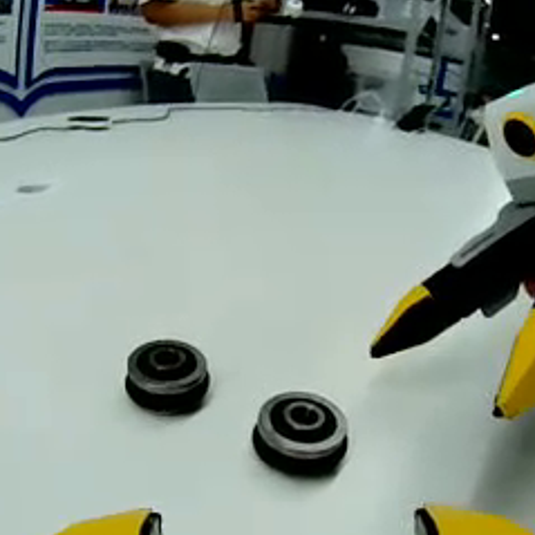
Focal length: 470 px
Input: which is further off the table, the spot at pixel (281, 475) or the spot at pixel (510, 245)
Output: spot at pixel (510, 245)
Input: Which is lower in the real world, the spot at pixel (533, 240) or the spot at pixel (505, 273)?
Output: spot at pixel (505, 273)
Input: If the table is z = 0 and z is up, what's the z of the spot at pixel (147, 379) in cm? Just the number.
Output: 1.7
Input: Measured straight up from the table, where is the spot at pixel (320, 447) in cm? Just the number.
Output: 1.8
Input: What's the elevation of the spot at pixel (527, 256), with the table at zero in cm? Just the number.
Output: 9.0
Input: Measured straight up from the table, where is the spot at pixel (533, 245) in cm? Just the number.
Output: 9.7
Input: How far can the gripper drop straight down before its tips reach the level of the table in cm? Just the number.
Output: 6.2
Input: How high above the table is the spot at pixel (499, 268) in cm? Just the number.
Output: 8.1
